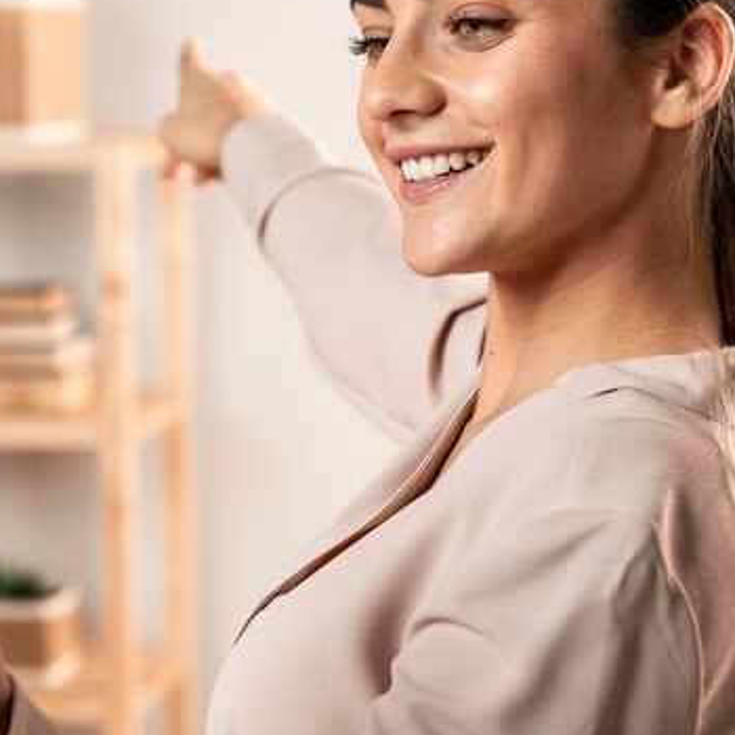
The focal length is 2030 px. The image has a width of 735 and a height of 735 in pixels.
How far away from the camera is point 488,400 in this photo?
1.26 meters

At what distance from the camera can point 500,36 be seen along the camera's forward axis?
1107 millimetres

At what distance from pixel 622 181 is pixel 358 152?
5.35ft

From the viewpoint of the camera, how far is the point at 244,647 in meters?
1.14

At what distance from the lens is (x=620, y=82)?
1123 mm

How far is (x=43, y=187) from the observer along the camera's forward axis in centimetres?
286

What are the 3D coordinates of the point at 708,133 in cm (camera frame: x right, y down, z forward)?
(19, -13, 116)

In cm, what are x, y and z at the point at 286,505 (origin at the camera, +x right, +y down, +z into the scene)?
(-11, 19, 285)

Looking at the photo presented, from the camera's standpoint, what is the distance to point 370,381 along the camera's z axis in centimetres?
174

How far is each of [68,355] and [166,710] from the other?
0.55 metres

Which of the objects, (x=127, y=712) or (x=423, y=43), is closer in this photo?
(x=423, y=43)

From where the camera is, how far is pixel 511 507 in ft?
3.31

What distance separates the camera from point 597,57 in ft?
3.65

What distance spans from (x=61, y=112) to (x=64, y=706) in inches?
30.2

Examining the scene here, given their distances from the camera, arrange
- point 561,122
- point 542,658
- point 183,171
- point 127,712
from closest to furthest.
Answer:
point 542,658 < point 561,122 < point 183,171 < point 127,712

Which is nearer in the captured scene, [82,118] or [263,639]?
[263,639]

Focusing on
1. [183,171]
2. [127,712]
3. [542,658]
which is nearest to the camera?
[542,658]

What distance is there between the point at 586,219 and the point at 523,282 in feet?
0.24

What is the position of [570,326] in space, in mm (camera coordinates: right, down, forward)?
(117, -24, 1178)

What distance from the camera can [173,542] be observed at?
2.81 metres

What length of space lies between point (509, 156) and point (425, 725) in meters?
0.35

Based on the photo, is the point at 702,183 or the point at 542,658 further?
the point at 702,183

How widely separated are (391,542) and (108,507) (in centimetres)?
152
